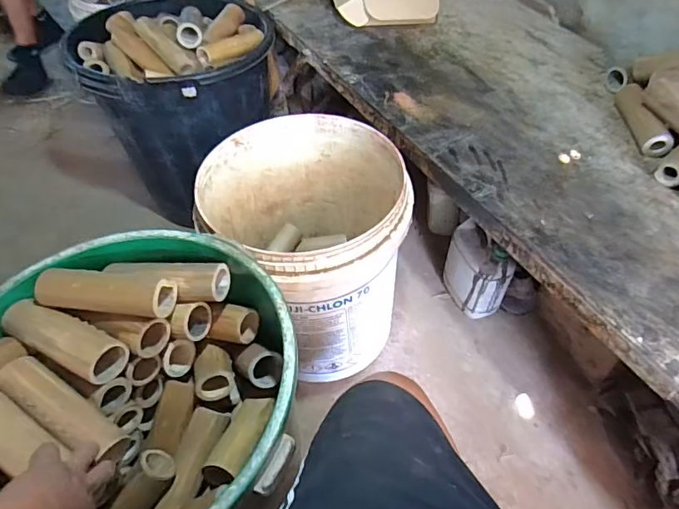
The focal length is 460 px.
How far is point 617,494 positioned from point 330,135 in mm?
976

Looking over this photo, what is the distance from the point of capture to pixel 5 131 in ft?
5.896

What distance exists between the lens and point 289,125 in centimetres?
99.8

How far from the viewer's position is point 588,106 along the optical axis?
3.119 feet

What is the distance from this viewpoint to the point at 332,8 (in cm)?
121.2

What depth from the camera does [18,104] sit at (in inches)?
72.51

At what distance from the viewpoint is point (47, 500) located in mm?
428

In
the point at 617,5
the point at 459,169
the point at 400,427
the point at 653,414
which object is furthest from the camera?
the point at 617,5

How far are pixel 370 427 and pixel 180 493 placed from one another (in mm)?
330

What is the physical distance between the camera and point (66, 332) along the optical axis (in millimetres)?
660

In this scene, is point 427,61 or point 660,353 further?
point 427,61

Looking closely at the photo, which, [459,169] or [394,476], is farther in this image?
[459,169]

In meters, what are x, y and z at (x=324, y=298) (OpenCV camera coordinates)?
(-0.024, 0.075, 0.828)

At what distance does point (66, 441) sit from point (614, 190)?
0.901 m

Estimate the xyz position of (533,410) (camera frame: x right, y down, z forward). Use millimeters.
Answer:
(461, 365, 1081)

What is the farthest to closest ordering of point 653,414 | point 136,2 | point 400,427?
point 136,2
point 653,414
point 400,427

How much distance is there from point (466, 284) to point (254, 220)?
21.54 inches

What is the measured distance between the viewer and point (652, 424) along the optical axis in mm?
920

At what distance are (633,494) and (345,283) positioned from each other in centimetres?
76.4

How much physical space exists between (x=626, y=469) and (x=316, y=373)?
27.80 inches

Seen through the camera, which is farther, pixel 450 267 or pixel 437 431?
pixel 450 267

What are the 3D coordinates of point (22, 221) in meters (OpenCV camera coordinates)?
(-1.015, -0.113, 1.592)

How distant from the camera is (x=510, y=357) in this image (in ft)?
3.816
